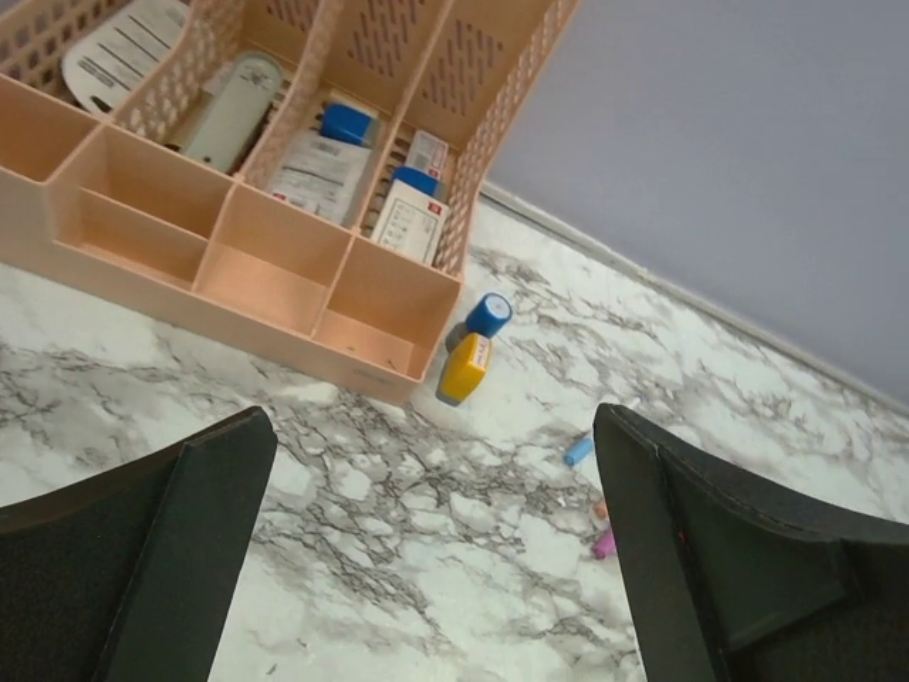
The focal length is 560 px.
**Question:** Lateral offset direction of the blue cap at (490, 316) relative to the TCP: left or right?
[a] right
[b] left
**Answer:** a

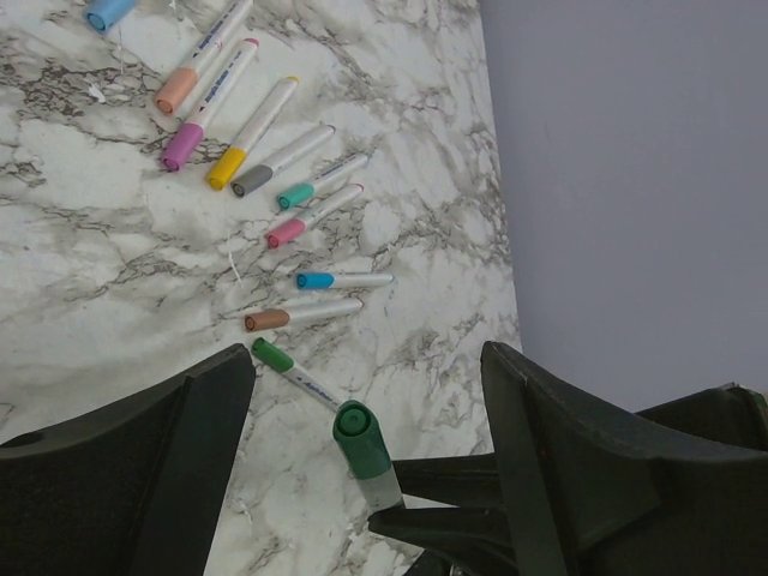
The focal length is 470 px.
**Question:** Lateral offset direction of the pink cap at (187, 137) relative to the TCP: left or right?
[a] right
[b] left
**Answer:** b

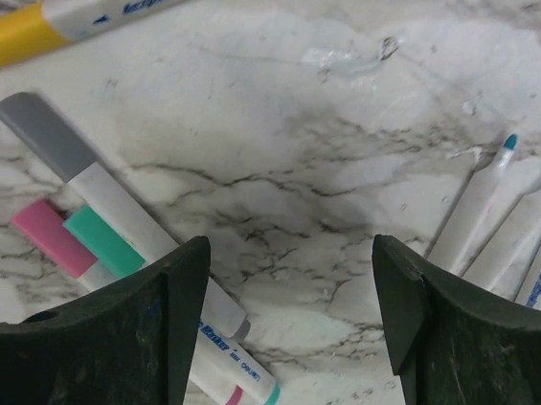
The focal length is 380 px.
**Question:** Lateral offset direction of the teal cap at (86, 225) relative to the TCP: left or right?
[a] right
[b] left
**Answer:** b

